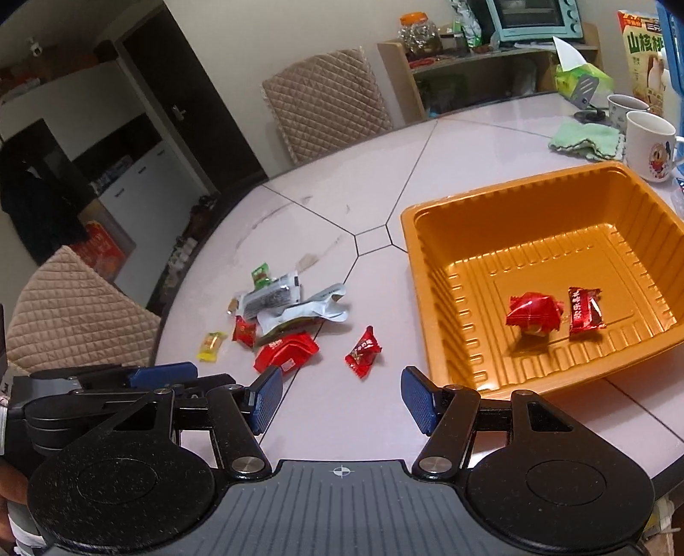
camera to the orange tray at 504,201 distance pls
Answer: Around 11.0 in
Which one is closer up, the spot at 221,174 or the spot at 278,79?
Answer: The spot at 278,79
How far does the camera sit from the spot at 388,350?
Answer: Around 11.6 in
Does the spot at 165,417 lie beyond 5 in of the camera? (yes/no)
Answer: No
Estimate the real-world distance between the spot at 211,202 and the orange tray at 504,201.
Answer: Around 123.5 in
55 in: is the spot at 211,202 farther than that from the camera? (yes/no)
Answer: Yes
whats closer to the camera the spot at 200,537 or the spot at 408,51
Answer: The spot at 200,537
